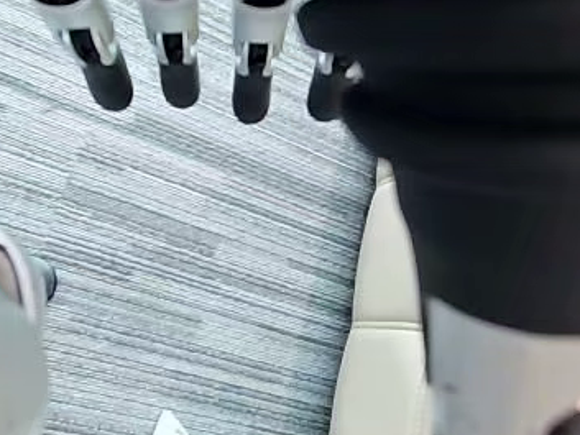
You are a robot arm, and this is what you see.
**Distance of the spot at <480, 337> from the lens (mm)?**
roughly 63 mm

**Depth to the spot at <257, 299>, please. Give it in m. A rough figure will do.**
roughly 0.63 m

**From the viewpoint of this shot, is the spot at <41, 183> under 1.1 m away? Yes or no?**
yes

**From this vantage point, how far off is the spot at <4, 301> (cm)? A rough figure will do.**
roughly 18 cm

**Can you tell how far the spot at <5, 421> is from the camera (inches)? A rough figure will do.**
roughly 6 in

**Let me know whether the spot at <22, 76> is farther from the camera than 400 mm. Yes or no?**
yes

